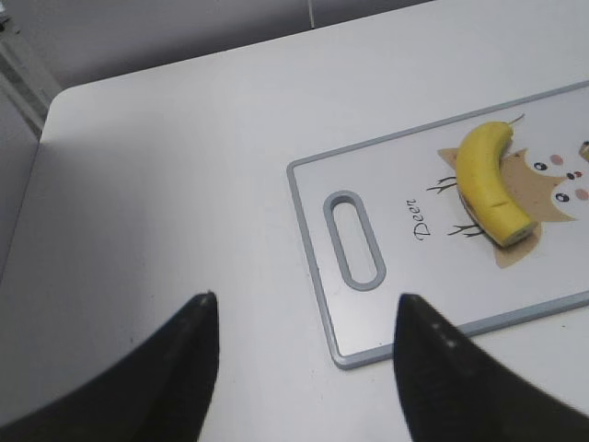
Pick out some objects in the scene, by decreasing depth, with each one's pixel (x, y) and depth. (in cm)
1. yellow banana: [484, 193]; 40.0 cm
2. white cutting board: [474, 284]; 38.5 cm

